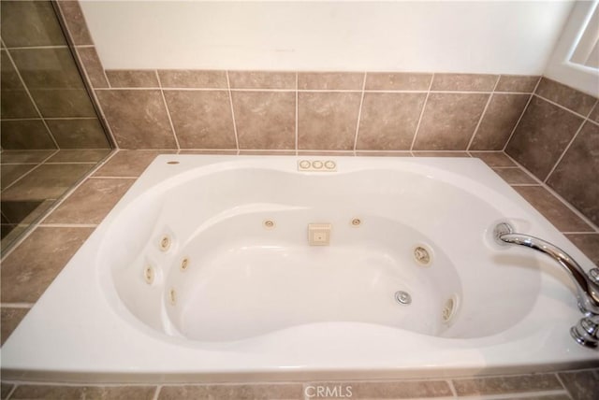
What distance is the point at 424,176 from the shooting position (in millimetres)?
1095

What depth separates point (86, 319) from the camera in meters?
0.58

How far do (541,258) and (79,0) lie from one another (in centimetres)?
172

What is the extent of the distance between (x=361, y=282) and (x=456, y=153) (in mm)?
750

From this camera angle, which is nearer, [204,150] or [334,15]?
[334,15]

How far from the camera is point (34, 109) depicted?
106cm

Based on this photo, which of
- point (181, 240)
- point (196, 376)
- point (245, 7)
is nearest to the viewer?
point (196, 376)

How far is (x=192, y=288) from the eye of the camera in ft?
3.59

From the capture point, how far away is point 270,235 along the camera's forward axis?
1255mm

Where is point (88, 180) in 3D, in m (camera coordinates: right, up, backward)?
(-0.84, 0.08, -1.02)

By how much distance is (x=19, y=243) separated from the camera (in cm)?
76

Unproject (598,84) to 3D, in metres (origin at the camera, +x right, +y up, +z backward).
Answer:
(0.96, 0.37, -0.81)

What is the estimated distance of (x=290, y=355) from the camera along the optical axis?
532 mm

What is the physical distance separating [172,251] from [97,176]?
1.45ft

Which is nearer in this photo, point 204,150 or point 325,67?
point 325,67

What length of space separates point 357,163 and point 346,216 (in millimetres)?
256

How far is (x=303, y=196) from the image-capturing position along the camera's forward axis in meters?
1.15

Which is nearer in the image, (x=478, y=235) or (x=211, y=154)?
(x=478, y=235)

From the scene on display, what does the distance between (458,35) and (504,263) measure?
833 millimetres

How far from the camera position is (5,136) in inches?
41.9

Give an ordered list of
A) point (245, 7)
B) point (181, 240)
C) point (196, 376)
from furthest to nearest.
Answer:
point (181, 240) > point (245, 7) > point (196, 376)

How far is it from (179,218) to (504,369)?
1094mm

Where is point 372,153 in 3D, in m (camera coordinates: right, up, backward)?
(0.34, 0.22, -1.18)
